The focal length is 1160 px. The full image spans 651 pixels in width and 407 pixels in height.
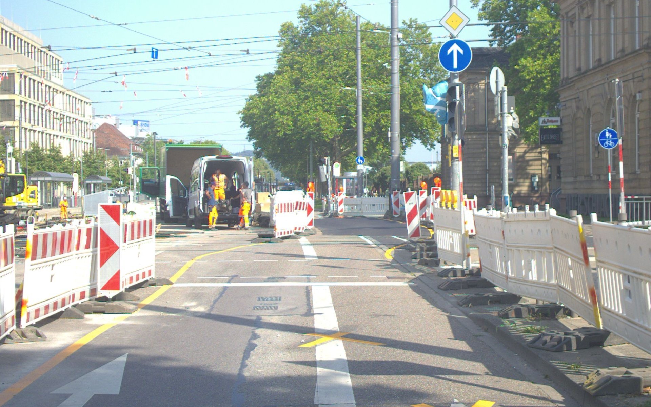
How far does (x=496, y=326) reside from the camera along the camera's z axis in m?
11.9

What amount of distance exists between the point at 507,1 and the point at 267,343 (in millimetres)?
69186

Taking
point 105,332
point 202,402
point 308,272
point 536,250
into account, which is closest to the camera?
point 202,402

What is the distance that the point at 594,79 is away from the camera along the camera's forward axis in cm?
4878

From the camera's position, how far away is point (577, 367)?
8829mm

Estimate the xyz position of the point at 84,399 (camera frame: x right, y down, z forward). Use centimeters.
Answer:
(-165, 137, 803)

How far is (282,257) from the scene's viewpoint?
74.9ft

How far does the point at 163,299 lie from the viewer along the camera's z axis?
15173mm

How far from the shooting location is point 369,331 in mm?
11608

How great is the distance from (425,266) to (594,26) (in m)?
31.6

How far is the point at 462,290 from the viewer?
1607 centimetres

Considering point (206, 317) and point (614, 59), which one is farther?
point (614, 59)

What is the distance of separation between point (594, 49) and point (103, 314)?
39003 millimetres

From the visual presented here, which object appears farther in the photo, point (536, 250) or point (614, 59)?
point (614, 59)

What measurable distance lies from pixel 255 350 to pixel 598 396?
3.69 meters

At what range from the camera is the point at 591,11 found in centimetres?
4895

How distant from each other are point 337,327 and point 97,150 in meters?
3.77

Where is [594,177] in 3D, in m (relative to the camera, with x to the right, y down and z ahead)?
(11.41, -0.91, 48.89)

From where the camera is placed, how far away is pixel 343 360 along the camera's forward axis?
9.76 m

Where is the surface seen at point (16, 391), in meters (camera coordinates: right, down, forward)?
(-2.19, 1.36, 8.30)

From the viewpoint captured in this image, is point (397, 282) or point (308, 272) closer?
point (397, 282)

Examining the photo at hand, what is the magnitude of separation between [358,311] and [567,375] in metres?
5.05

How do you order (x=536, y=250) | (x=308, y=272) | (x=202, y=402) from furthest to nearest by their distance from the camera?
(x=308, y=272) → (x=536, y=250) → (x=202, y=402)
